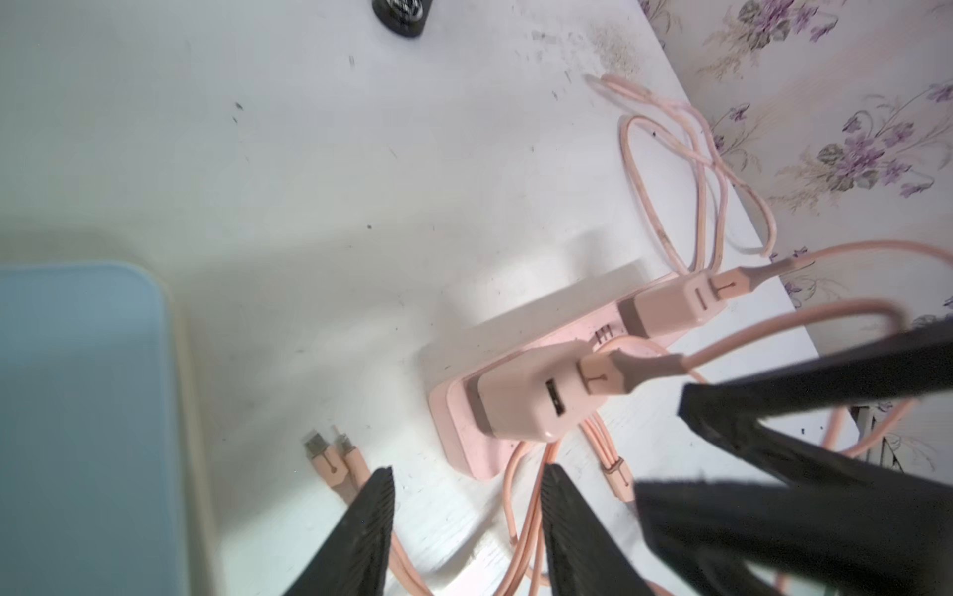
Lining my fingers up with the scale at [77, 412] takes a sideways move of 0.107 metres left.
